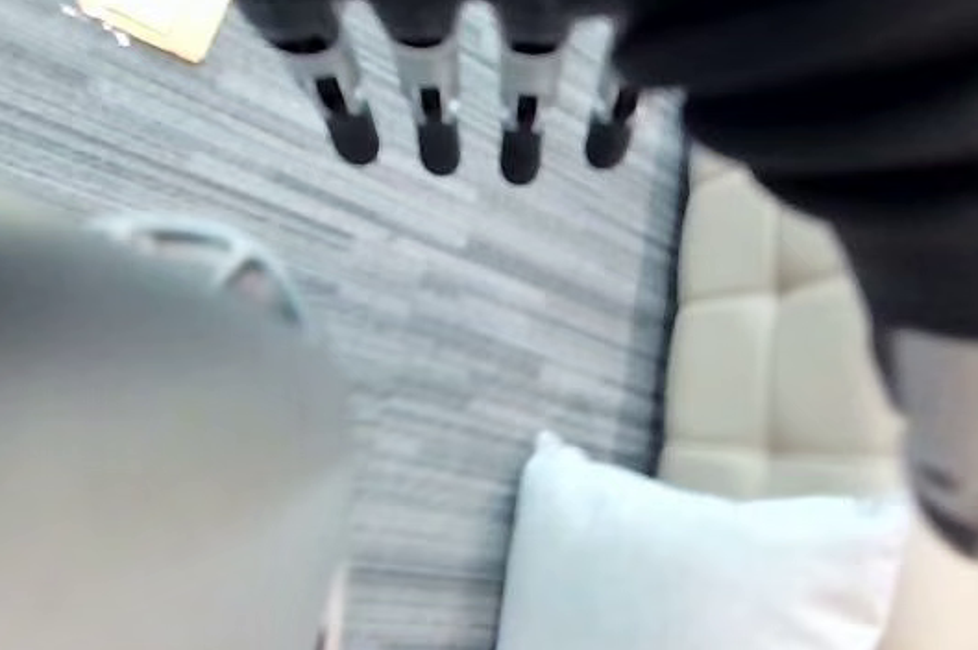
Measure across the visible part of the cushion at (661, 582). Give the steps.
Actual size ≈ 34.7 cm
Endpoints: (511, 557), (883, 619)
Size in the image = √((883 - 511)² + (619 - 557)²) = 377 px
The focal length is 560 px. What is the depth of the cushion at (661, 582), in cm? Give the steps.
Depth = focal length × actual size / size in the image = 560 × 34.7 / 377 = 51.5 cm
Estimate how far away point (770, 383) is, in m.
0.650
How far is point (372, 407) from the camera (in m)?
0.607
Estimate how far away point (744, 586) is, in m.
0.459
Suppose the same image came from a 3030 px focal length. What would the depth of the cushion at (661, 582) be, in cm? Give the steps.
Depth = focal length × actual size / size in the image = 3030 × 34.7 / 377 = 278.9 cm
